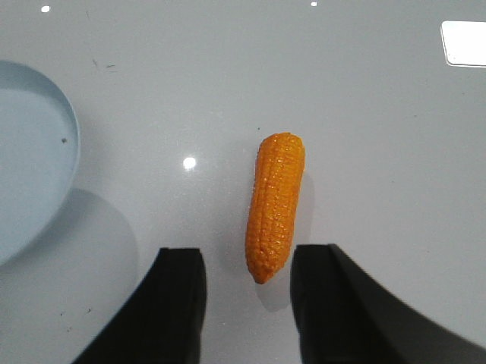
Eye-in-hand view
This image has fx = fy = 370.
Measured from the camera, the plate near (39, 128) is 38 centimeters away.
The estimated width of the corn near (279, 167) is 4 centimeters.
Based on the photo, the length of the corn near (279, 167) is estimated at 13 centimeters.
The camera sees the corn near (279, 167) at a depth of 32 centimeters.
